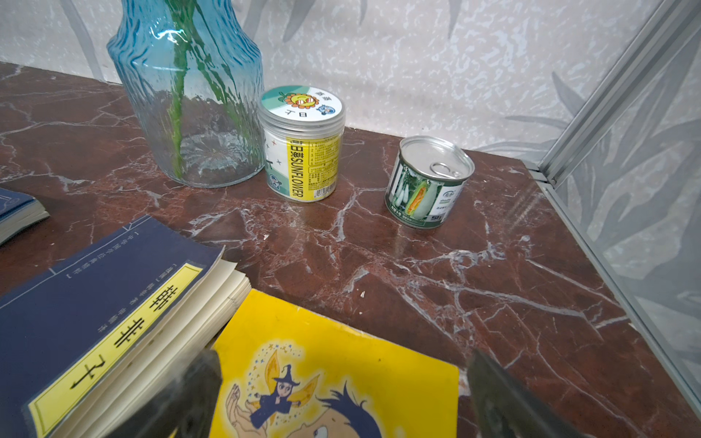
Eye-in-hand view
Q1. Does the small tin @ (428, 182) measure wider than 0.2 m across?
A1. No.

Q2. How far is the dark blue book @ (94, 303) from me, looking through this camera?
A2. 0.162 m.

Q3. Quick check: how far is the sunflower jar @ (303, 143) from the yellow book @ (379, 352)?
A3. 0.171 m.

Q4. Find the depth of the small tin @ (428, 182).
A4. 0.232 m.

Q5. I need to know which is nearer the camera, the yellow book @ (379, 352) or the sunflower jar @ (303, 143).
A5. The yellow book.

